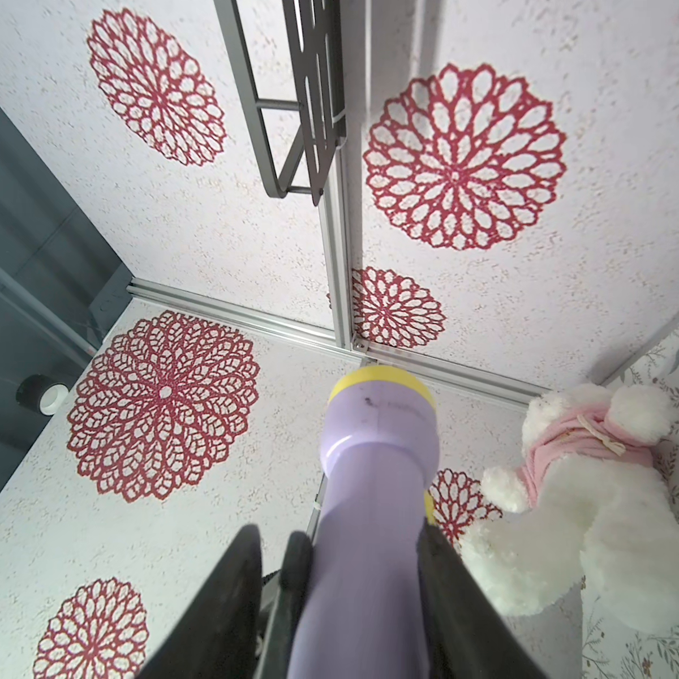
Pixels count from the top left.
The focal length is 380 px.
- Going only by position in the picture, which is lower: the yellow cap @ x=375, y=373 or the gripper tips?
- the gripper tips
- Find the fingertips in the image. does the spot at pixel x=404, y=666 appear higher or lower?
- lower
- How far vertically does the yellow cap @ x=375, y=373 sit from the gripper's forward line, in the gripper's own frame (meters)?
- 0.011m up
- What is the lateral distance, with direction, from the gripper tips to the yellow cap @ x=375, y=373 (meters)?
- 0.013m right
